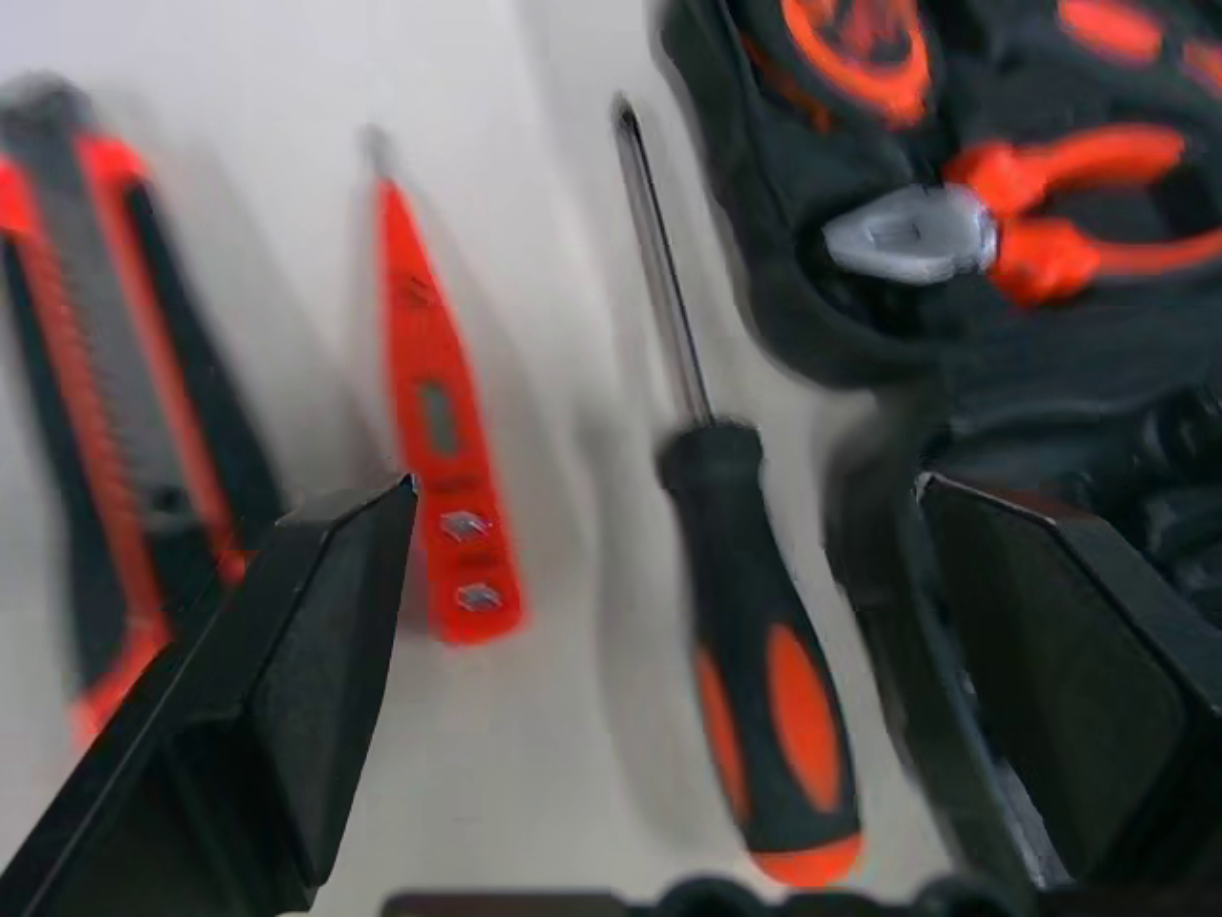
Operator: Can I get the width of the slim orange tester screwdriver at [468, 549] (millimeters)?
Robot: Roughly 16 millimeters
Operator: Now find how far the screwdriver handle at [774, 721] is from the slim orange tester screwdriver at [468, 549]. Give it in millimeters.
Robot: Roughly 64 millimeters
